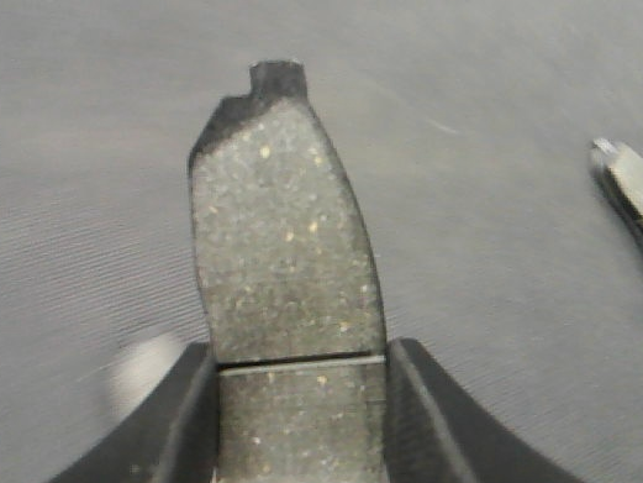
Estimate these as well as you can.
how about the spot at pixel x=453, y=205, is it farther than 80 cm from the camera No.
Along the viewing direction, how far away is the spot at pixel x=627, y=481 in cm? Approximately 32.4 cm.
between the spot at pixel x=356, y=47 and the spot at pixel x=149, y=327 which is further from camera The spot at pixel x=356, y=47 is further.
